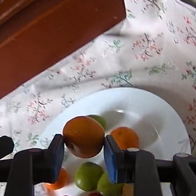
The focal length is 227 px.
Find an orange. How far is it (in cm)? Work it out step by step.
Location: (84, 136)
Opposite edges: (83, 116), (83, 158)
Size in pixels = 158 - 116 = 42 px
True size: about 2.8 cm
Depth = focal length * true size / size in pixels = 227 * 2.8 / 42 = 15.1 cm
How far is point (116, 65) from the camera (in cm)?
34.5
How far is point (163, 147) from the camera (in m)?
0.221
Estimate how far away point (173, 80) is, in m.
0.268
